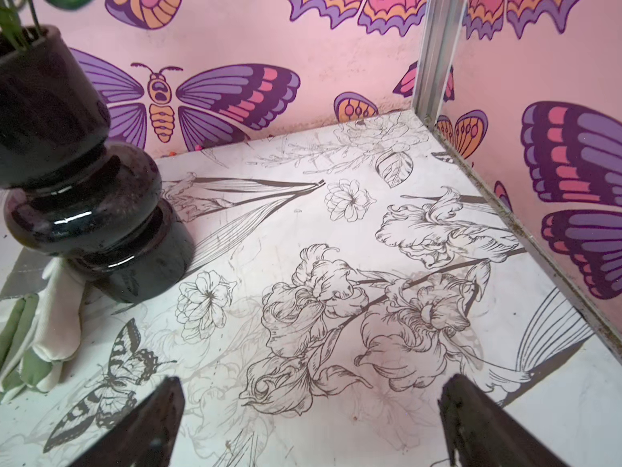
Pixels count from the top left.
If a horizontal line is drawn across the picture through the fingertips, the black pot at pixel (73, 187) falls above it.
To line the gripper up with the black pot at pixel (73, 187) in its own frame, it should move 166 mm to the left and 33 mm up.
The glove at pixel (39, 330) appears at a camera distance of 184 mm.
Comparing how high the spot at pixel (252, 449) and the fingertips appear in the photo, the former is lower.
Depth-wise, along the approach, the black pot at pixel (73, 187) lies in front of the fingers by 115 mm.
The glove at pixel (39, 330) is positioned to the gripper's left.
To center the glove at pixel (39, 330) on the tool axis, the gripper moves 188 mm to the left and 47 mm down.
